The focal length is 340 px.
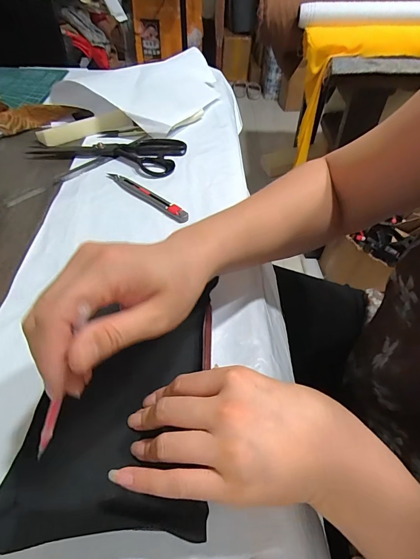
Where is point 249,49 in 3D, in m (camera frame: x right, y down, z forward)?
(0.269, -1.573, 2.326)

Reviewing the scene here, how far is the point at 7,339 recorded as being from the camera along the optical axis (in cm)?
31.8

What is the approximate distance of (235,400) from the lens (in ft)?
0.668

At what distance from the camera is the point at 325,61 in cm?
83.8

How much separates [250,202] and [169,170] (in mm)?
235

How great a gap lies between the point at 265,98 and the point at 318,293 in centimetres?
221.7

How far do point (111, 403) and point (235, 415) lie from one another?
4.63 inches

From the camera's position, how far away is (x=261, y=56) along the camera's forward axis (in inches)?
86.12

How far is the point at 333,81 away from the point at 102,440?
0.922 m

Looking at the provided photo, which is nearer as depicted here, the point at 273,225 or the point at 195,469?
the point at 195,469

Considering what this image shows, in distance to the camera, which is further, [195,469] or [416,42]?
[416,42]

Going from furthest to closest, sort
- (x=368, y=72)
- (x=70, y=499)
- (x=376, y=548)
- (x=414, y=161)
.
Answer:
1. (x=368, y=72)
2. (x=414, y=161)
3. (x=70, y=499)
4. (x=376, y=548)

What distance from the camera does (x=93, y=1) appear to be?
1.501m

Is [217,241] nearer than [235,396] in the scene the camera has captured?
No

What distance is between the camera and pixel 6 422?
0.278 m

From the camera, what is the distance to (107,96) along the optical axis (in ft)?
1.896

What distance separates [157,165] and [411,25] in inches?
29.83

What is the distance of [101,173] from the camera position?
0.515m

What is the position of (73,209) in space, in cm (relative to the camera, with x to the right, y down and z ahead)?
(-17.8, -9.1, 44.3)

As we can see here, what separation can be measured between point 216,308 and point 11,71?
30.27 inches

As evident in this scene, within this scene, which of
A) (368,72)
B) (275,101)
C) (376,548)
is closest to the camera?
(376,548)

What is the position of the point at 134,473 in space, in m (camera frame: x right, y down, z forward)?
(-0.045, 0.116, 0.203)

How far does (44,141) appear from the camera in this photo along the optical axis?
0.573 meters
